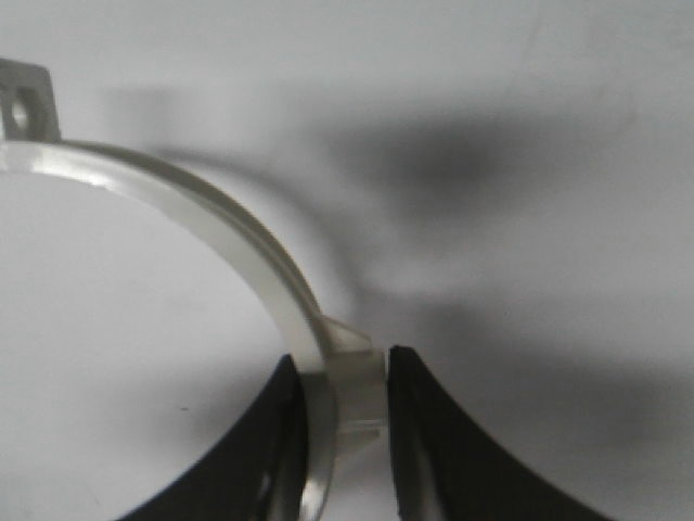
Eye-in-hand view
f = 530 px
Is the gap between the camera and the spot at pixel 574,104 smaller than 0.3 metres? Yes.
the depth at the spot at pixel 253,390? About 0.156 metres.
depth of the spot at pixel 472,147 About 0.150 metres.
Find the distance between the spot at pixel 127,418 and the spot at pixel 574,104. About 0.156 metres.
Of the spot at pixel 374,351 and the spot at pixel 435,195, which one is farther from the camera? The spot at pixel 435,195.
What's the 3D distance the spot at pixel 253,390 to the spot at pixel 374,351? About 0.059 metres.
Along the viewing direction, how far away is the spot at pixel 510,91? About 0.148 metres.
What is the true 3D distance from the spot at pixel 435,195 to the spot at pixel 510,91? About 0.035 metres.
